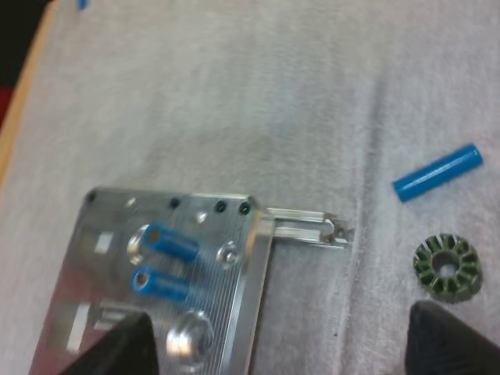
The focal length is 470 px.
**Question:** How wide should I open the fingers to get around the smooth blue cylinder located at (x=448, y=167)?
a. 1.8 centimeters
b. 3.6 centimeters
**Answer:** a

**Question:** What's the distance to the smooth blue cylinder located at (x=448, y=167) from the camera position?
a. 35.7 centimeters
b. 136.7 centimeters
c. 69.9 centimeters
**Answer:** a

